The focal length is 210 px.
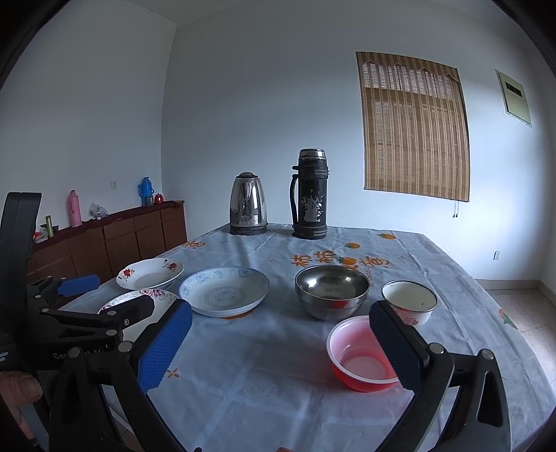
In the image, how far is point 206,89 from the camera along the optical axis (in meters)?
2.03

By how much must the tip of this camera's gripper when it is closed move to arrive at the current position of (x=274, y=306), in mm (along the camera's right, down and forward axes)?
(-11, 85, 245)

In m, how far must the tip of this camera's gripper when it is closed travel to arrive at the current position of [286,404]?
0.15

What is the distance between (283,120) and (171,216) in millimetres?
1696

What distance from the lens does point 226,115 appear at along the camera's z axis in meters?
2.05

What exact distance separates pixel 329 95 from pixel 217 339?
7.063 feet

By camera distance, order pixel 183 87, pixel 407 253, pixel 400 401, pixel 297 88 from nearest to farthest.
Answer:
pixel 400 401 < pixel 407 253 < pixel 297 88 < pixel 183 87

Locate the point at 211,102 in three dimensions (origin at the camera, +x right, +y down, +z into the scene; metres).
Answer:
(-0.809, -1.628, 2.059)

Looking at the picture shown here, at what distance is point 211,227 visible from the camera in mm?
2517

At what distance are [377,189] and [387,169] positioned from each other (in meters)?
0.23

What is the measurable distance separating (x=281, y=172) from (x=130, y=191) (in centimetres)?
188.3

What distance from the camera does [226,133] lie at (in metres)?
2.12

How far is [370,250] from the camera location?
0.66m

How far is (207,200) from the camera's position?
243.0cm

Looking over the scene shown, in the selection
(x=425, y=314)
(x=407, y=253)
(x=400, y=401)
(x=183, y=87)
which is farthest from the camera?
(x=183, y=87)

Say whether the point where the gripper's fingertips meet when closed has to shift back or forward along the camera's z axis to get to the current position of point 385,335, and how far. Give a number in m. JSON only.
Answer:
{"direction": "back", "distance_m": 0.038}

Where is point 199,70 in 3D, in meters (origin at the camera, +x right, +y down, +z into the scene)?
(-1.051, -2.200, 1.980)

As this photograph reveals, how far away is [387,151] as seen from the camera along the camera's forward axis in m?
1.72

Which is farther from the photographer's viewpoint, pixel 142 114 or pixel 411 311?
pixel 142 114

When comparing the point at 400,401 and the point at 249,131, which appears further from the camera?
the point at 249,131

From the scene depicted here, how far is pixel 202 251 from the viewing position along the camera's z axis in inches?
25.93

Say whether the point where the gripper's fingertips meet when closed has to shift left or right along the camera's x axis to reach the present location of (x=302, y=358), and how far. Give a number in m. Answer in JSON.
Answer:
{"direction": "right", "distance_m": 0.029}

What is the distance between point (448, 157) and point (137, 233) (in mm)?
3257

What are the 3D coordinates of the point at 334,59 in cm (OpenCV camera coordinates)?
(54.8, -181.5, 152.7)

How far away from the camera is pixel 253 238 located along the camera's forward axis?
2.571 feet

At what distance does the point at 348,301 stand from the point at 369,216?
182.3 cm

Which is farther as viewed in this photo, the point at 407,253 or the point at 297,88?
the point at 297,88
